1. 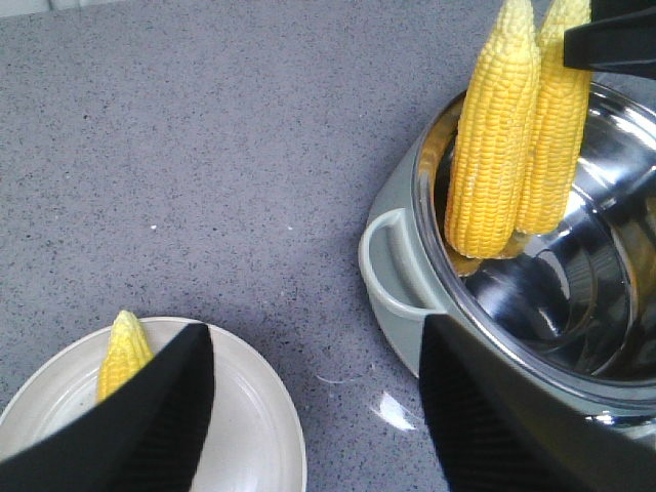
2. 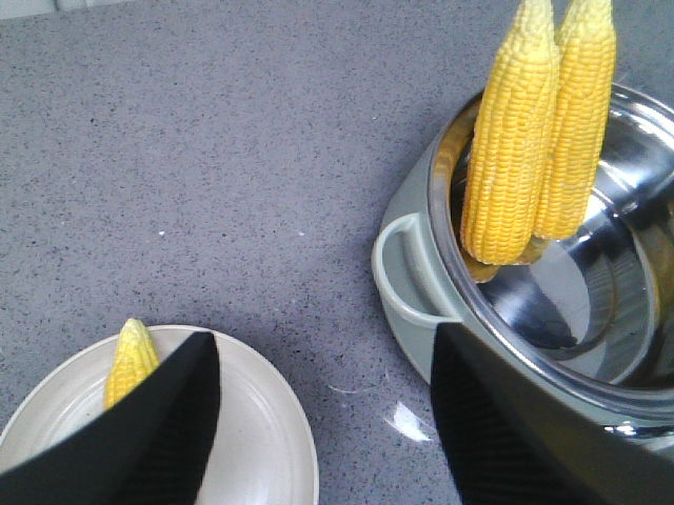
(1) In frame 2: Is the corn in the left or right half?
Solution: right
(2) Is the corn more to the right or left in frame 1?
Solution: right
